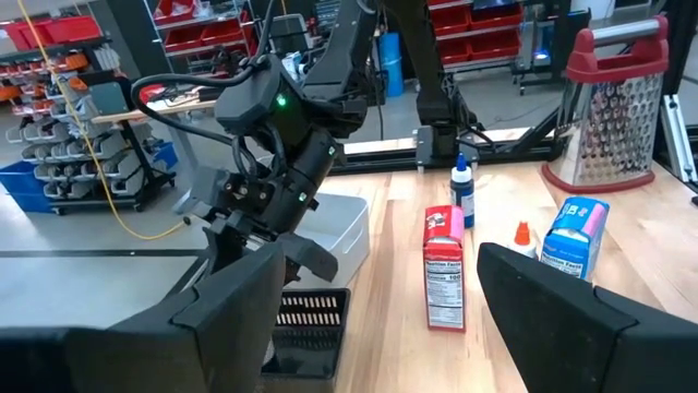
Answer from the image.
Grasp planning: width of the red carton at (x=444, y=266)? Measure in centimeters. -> roughly 3.8 centimeters
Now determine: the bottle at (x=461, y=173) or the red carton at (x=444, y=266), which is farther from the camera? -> Looks like the bottle.
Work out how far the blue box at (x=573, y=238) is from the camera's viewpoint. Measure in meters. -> That's 0.311 meters.
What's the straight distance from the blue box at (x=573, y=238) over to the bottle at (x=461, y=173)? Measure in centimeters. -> Straight line: 21.7 centimeters.
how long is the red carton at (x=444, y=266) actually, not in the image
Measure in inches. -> 5.4 inches.
